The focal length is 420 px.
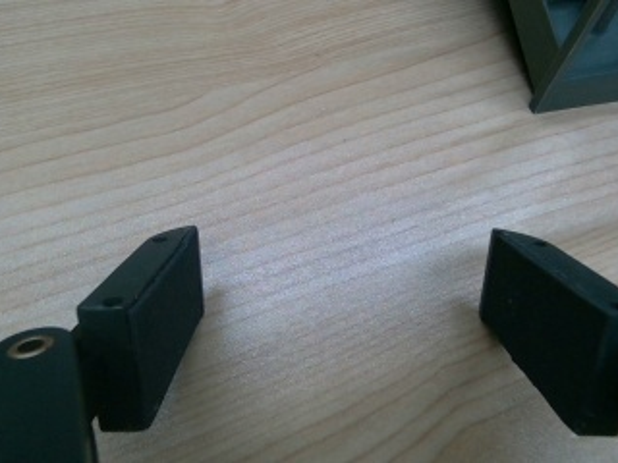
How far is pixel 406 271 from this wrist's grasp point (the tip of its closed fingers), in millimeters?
18

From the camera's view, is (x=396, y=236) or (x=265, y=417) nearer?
(x=265, y=417)

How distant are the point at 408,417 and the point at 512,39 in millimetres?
142

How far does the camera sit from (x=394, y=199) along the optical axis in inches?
4.88

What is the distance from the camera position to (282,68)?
0.490 feet

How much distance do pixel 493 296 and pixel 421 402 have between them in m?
0.030

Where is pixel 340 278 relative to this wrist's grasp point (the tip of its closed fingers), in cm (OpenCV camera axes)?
(0.0, 0.6, -0.1)

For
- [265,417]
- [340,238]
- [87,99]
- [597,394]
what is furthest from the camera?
[87,99]

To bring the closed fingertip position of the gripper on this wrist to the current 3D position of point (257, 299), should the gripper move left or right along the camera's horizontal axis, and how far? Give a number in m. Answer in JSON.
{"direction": "left", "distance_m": 0.022}

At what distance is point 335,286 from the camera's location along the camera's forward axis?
111mm

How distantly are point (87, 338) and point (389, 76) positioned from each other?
128 millimetres

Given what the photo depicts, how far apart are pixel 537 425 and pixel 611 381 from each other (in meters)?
0.040

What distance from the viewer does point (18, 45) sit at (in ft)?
0.504

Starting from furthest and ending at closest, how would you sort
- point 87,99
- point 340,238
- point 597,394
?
point 87,99
point 340,238
point 597,394

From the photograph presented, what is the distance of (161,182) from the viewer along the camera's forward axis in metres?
0.125

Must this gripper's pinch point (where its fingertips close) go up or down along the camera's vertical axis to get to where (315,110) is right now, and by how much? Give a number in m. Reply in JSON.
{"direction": "up", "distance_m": 0.047}

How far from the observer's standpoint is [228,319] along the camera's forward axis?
106 millimetres

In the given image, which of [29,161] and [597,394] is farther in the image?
[29,161]

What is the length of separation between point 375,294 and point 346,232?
1.9 centimetres

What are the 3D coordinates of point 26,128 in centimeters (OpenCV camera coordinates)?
(-9.3, -3.4, 13.5)

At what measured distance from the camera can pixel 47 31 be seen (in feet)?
0.516

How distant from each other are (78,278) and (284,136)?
0.241 ft

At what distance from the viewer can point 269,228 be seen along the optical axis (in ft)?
0.389

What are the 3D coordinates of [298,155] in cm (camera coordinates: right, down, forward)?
(-0.3, -2.4, 13.1)

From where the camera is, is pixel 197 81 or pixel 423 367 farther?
pixel 197 81

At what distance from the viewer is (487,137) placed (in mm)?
136

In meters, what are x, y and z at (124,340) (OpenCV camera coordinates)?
(-0.027, 0.016, 0.061)
